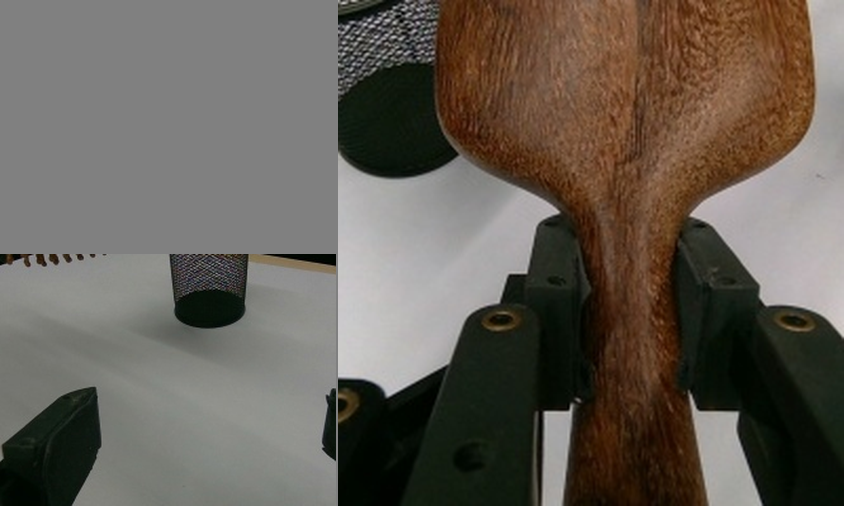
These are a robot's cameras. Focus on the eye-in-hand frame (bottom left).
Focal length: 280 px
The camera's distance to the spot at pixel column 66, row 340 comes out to 31.0cm.
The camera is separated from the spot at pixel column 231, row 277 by 26.6cm.
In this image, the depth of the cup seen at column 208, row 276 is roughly 26.1cm.
